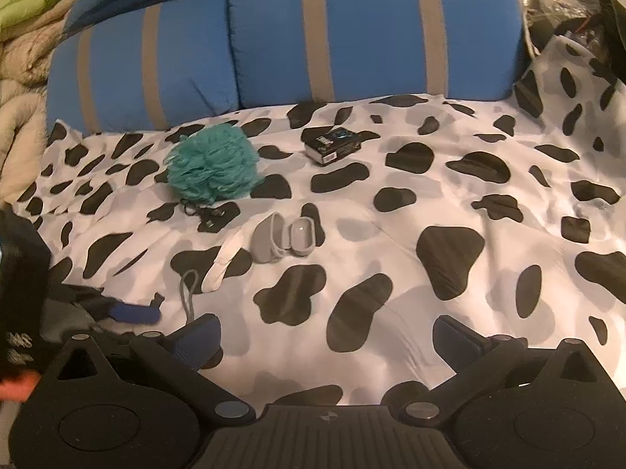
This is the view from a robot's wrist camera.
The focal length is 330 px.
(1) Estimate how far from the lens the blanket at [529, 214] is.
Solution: 32.4 cm
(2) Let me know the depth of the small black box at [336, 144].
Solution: 46.4 cm
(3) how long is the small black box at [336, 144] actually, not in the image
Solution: 8.1 cm
